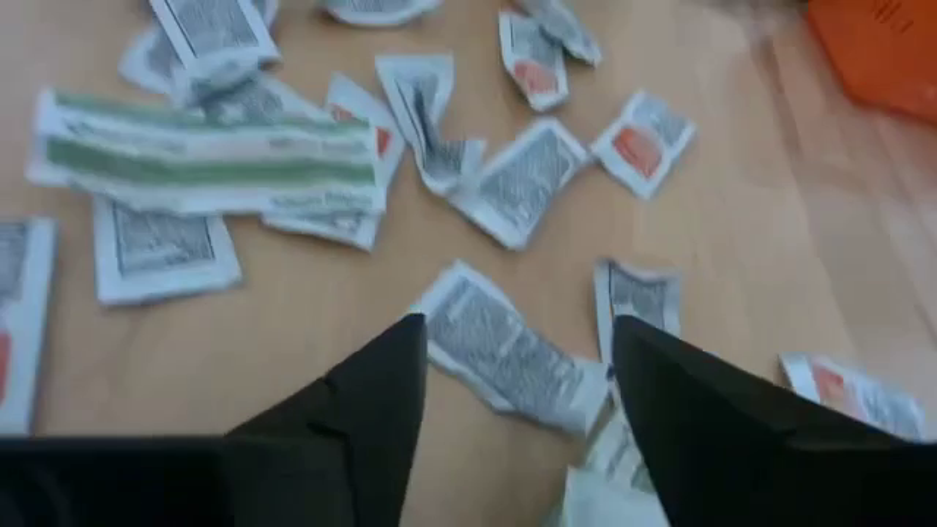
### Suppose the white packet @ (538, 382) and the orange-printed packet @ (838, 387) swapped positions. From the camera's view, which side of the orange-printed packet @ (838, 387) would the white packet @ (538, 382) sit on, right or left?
right

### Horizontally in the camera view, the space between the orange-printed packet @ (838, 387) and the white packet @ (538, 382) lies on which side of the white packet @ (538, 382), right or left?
right

